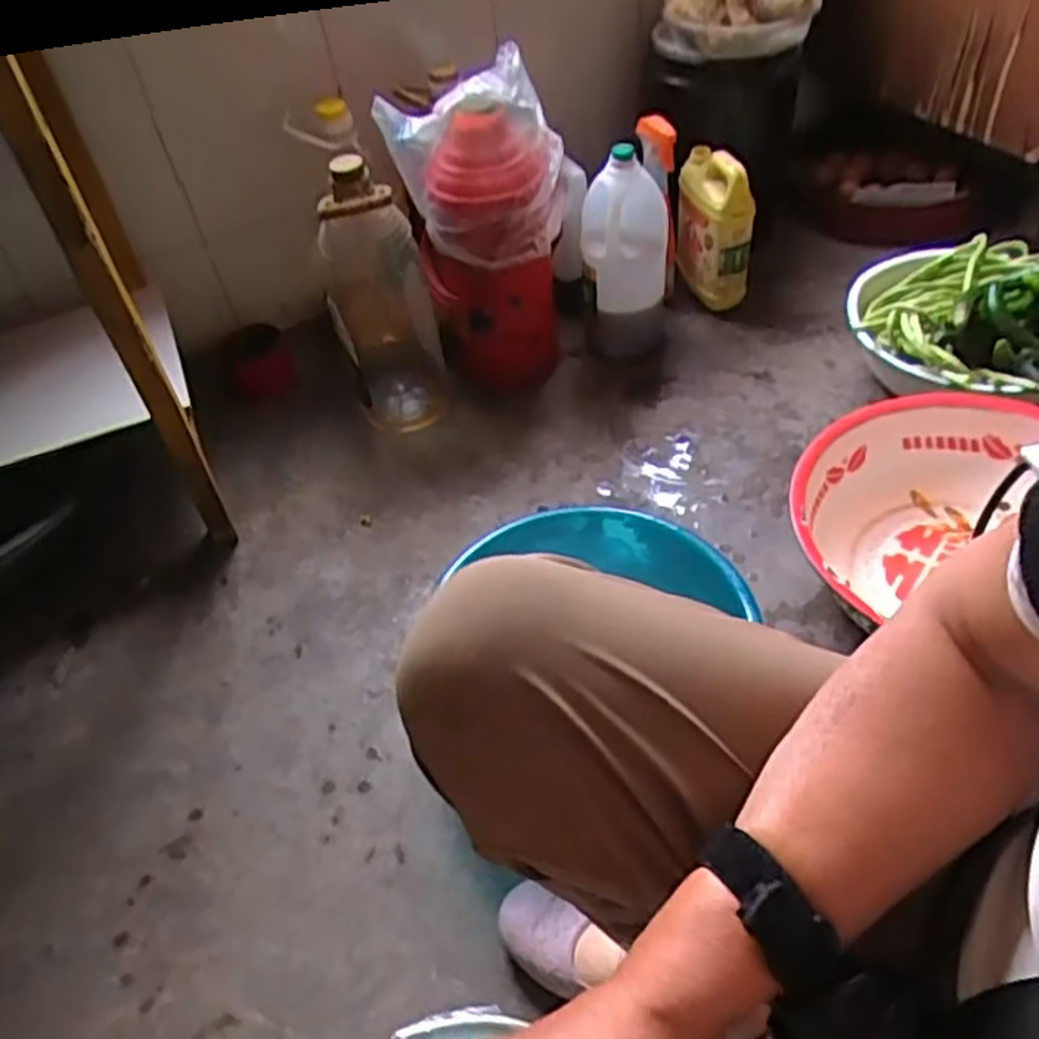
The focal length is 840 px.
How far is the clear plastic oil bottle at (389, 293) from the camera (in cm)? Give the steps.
Opposite edges: (342, 153), (413, 432)
Physical size ≈ 39.3 cm
Apparent size = √((413 - 342)² + (432 - 153)²) = 288 px
Depth = focal length × physical size / apparent size = 840 × 39.3 / 288 = 114.6 cm
